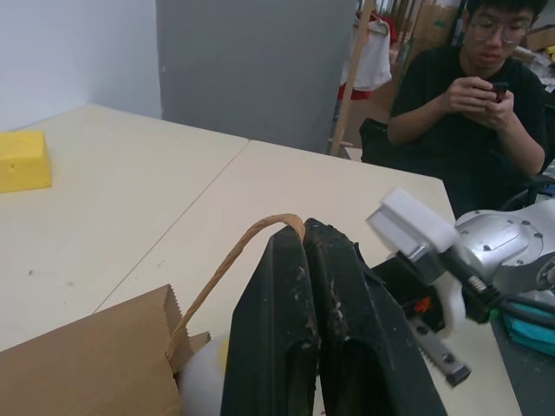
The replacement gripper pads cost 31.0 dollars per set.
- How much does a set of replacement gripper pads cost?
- 31.0 dollars
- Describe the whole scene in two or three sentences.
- A black gripper reaches over a pale tabletop, next to a brown paper bag with a twisted handle and a rounded white object with a bit of yellow. A yellow block lies on the left side of the table, and part of a white robot arm is on the right. Behind the arm, a person in glasses and a dark T-shirt is looking down at a small device in their hands.
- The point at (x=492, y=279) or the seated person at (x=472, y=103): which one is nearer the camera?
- the point at (x=492, y=279)
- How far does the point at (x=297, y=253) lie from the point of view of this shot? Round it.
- approximately 7 centimeters
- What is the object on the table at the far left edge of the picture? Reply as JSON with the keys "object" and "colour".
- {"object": "block", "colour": "yellow"}
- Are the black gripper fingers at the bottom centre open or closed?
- Closed, or nearly so
